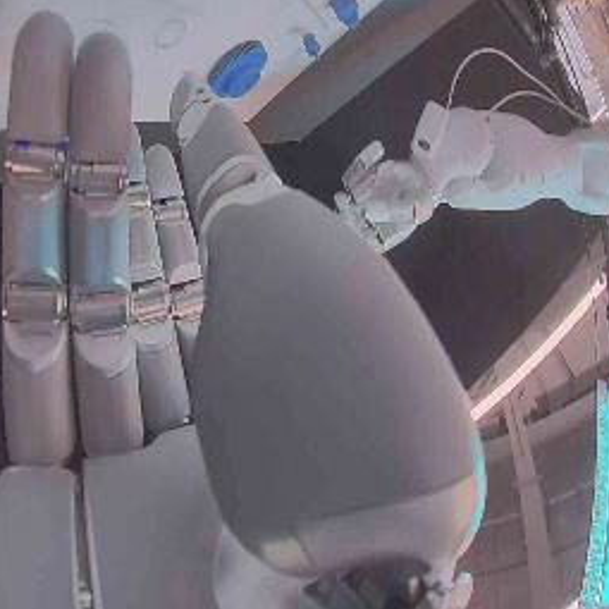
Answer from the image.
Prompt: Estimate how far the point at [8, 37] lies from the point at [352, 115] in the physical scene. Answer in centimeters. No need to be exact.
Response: approx 73 centimeters

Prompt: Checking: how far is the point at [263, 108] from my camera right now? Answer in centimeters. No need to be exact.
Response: 43 centimeters from the camera.

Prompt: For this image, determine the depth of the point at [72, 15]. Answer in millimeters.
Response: Its depth is about 106 millimeters.

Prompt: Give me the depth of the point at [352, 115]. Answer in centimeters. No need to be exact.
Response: 72 centimeters or so.

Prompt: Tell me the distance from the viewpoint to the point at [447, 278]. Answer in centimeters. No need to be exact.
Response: Approximately 112 centimeters.

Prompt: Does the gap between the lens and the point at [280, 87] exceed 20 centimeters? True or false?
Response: True.

